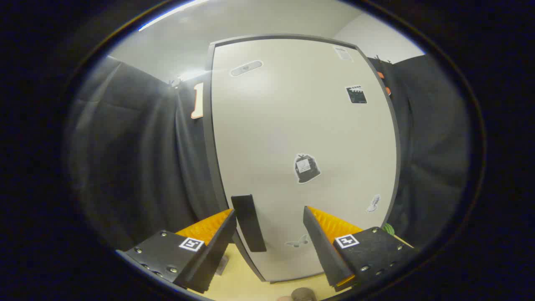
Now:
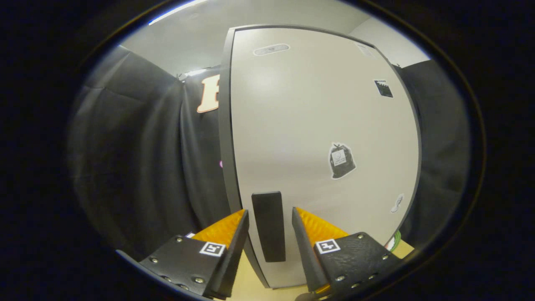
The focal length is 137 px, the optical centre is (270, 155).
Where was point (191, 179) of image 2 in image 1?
[189, 182]
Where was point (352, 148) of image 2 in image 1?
[318, 157]
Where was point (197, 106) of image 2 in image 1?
[191, 112]
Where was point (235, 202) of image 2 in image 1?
[222, 202]
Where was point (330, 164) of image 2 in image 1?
[295, 172]
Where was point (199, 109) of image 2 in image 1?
[192, 115]
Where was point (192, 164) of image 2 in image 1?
[189, 168]
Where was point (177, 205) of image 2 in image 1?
[178, 206]
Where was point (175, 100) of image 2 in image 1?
[170, 107]
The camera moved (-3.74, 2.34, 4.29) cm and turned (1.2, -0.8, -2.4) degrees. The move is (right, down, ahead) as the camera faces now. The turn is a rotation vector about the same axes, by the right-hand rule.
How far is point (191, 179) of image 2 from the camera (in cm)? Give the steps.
Same point in image 1: (189, 182)
Lens distortion: too large to triangulate
Depth by eye ≈ 63.4 cm
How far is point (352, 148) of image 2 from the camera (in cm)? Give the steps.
Same point in image 1: (318, 157)
Lens distortion: too large to triangulate
Depth by eye ≈ 17.4 cm
